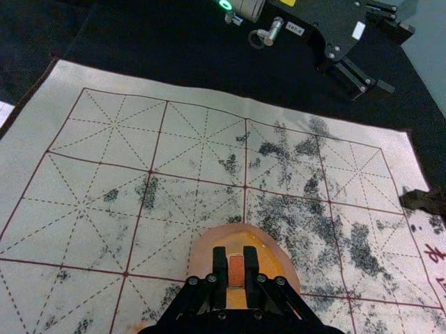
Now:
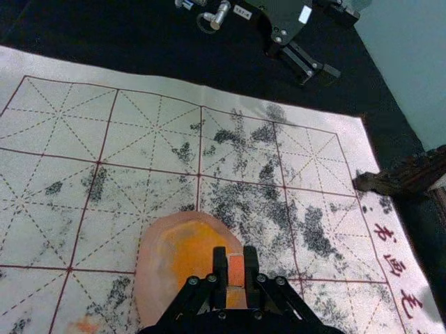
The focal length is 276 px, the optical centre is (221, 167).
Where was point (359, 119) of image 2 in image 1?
[404, 134]
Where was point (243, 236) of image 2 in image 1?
[289, 250]
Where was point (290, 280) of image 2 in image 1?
[337, 298]
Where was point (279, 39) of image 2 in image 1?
[332, 55]
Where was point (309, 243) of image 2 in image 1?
[356, 261]
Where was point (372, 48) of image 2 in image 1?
[416, 60]
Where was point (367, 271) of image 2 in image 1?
[419, 294]
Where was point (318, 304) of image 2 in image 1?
[368, 325]
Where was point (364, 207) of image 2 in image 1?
[412, 225]
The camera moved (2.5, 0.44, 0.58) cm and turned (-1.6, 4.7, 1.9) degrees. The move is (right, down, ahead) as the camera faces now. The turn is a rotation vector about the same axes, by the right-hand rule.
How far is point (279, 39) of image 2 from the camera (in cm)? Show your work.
Match in image 1: (332, 55)
Lens distortion: small
Without the rotation = (332, 55) rotated by (1.6, -4.7, -1.9) degrees = (304, 46)
Parallax in x = 304 - 279 = 25 px
Pixels from centre = 304 - 221 = 83 px
Depth = (focal length × move right - pixels from centre × move ahead) / parallax = (276 × 2.5 - 83 × 0.58) / 25 = (690 - 48.14) / 25 = 641.86 / 25 = 25.7 cm
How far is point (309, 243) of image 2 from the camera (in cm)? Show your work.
Match in image 1: (356, 261)
Lens distortion: small
Without the rotation = (356, 261) rotated by (1.6, -4.7, -1.9) degrees = (331, 245)
Parallax in x = 331 - 309 = 22 px
Pixels from centre = 331 - 221 = 110 px
Depth = (focal length × move right - pixels from centre × move ahead) / parallax = (276 × 2.5 - 110 × 0.58) / 22 = (690 - 63.8) / 22 = 626.2 / 22 = 28.5 cm
